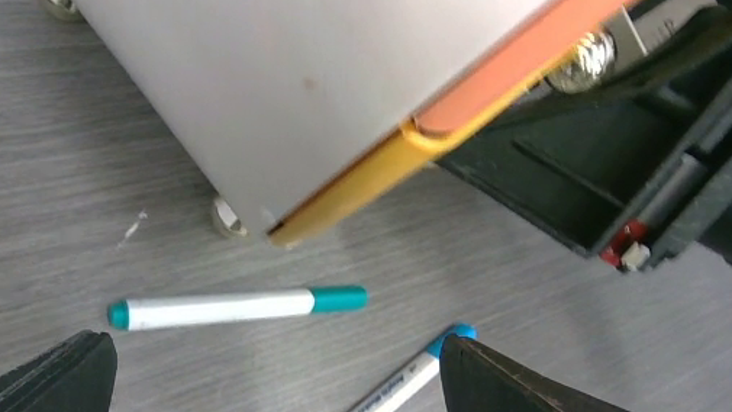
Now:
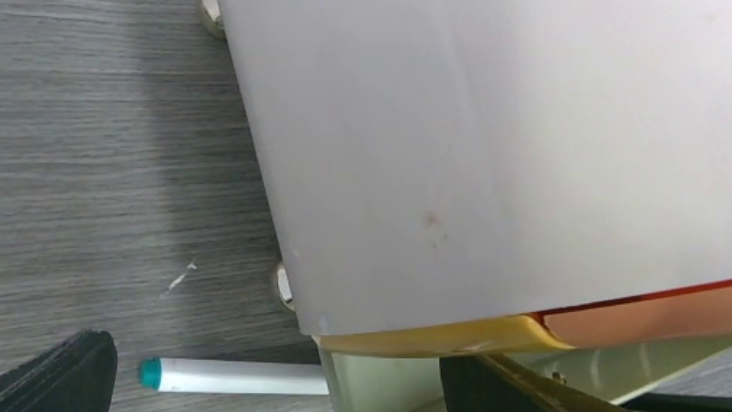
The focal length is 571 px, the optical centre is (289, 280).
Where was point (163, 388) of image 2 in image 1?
[132, 326]
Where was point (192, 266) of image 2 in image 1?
[143, 215]
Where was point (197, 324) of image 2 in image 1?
[157, 266]
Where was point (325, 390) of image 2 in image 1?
[285, 312]
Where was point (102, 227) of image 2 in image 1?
[53, 188]
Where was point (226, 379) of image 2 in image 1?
[191, 311]
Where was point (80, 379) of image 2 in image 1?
on the gripper
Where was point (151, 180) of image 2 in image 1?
[93, 142]
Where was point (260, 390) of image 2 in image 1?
[224, 319]
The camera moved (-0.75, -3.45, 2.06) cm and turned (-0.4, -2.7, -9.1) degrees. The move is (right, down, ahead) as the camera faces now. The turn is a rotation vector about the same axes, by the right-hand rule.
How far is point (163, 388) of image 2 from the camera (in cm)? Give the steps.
In image 1: (132, 326)
Lens distortion: small
Without the rotation = (132, 326) rotated by (0.4, 2.7, 9.1) degrees = (156, 299)
Shift in y = 299 - 388 = -89 px
Pixels from centre = 299 - 280 = 19 px
Depth = (focal length * move down - pixels from centre * move ahead) / shift = (571 * (-3.45) - 19 * 2.06) / (-89) = (-1969.95 - 39.14) / (-89) = -2009.09 / (-89) = 22.6 cm
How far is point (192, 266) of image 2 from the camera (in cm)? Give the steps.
In image 1: (143, 215)
Lens distortion: small
Without the rotation = (143, 215) rotated by (0.4, 2.7, 9.1) degrees = (183, 192)
Shift in y = 192 - 266 = -74 px
Pixels from centre = 192 - 280 = -88 px
Depth = (focal length * move down - pixels from centre * move ahead) / shift = (571 * (-3.45) - (-88) * 2.06) / (-74) = (-1969.95 - (-181.28)) / (-74) = -1788.67 / (-74) = 24.2 cm
